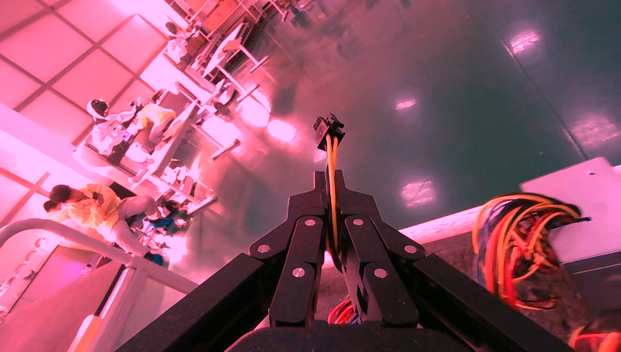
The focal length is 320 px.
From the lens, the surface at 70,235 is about 683 millimeters away.
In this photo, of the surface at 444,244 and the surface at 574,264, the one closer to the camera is the surface at 574,264.
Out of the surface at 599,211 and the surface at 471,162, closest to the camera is the surface at 599,211.
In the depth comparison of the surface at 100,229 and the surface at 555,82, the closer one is the surface at 555,82.
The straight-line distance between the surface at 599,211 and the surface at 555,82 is 1706 millimeters.
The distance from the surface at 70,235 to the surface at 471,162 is 1694 millimeters.
